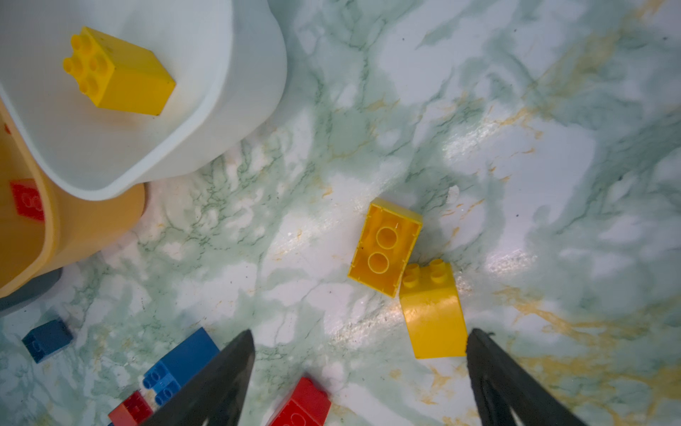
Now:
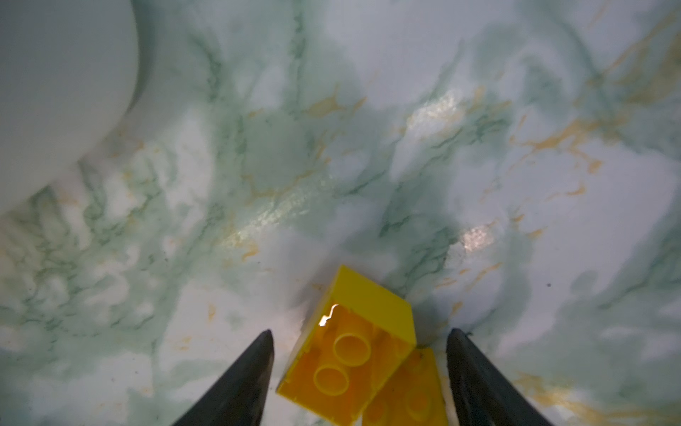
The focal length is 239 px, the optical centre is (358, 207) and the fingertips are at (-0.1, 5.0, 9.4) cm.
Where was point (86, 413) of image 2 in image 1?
[210, 307]
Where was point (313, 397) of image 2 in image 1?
[369, 276]
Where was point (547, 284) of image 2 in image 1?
[516, 214]
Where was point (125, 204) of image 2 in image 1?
[261, 163]
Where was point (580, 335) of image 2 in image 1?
[544, 254]
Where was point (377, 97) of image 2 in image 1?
[406, 99]
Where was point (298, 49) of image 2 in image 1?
[364, 75]
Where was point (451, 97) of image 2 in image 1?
[448, 97]
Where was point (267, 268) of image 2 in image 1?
[336, 203]
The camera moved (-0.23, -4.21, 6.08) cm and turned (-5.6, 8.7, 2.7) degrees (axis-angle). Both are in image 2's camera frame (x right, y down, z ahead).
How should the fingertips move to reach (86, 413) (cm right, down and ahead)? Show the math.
Match in image 1: (210, 307)
Lens distortion: small
Without the rotation = (210, 307) rotated by (5.6, -8.7, -2.7) degrees = (167, 298)
Shift in y = 298 - 413 = -115 px
Pixels from centre = 298 - 207 = 91 px
Depth = (focal length × move down - pixels from centre × move ahead) / shift = (239 × (-4.21) - 91 × 6.08) / (-115) = (-1006.19 - 553.28) / (-115) = -1559.47 / (-115) = 13.6 cm
Right of the camera ≈ -15.5 cm
Down from the camera ≈ 10.9 cm
From the fingertips = (right, down, depth) - fingertips = (-15.5, 10.9, 13.6) - (-0.1, 5.0, 9.4) = (-15.4, 5.9, 4.2) cm
Between the fingers? no
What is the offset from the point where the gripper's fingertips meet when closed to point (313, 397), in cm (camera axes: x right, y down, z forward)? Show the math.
Match in image 1: (369, 276)
Lens distortion: small
Without the rotation = (369, 276) rotated by (5.6, -8.7, -2.7) degrees = (335, 252)
Shift in y = 252 - 397 = -145 px
Pixels from centre = 252 - 207 = 45 px
Depth = (focal length × move down - pixels from centre × move ahead) / shift = (239 × (-4.21) - 45 × 6.08) / (-145) = (-1006.19 - 273.6) / (-145) = -1279.79 / (-145) = 8.8 cm
Right of the camera ≈ -1.7 cm
Down from the camera ≈ 6.6 cm
From the fingertips = (right, down, depth) - fingertips = (-1.7, 6.6, 8.8) - (-0.1, 5.0, 9.4) = (-1.6, 1.6, -0.6) cm
Between the fingers? maybe
